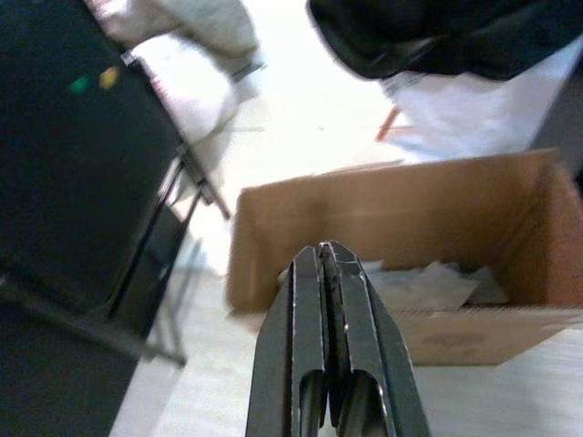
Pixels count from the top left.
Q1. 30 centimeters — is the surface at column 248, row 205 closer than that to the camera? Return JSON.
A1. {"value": false}

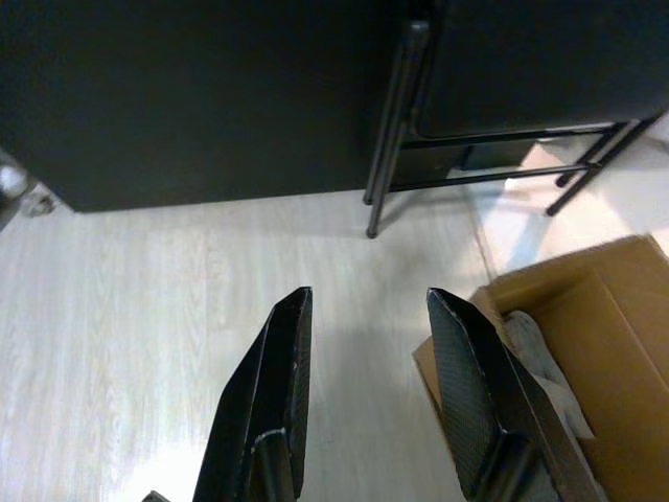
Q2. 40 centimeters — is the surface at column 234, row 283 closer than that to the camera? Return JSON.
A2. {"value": false}

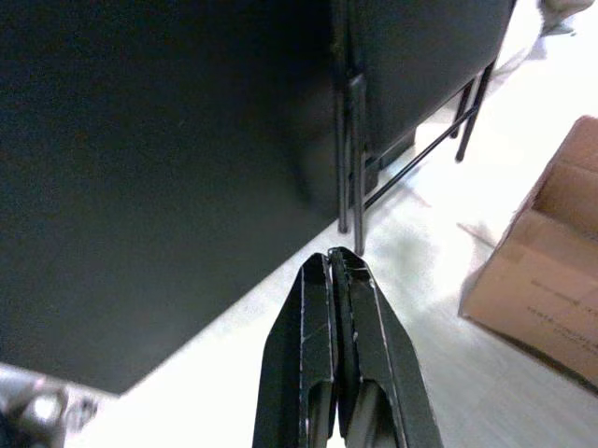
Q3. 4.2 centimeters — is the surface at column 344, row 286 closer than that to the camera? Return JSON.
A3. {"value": false}

